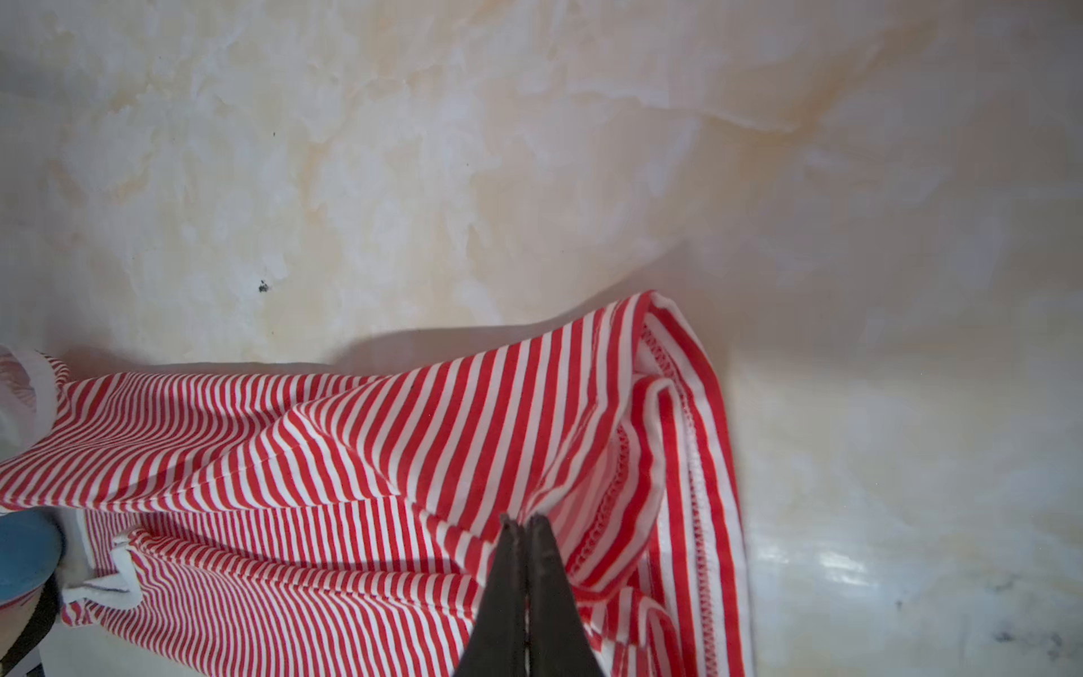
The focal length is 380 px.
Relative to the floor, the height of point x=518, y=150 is 0.0 cm.
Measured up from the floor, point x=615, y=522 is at 1.9 cm.
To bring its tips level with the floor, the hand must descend 6.0 cm.
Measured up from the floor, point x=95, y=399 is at 1.8 cm.
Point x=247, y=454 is 2.3 cm above the floor.
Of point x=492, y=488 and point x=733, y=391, point x=733, y=391 is lower.
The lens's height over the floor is 14.1 cm.
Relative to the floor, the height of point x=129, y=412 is 1.6 cm.
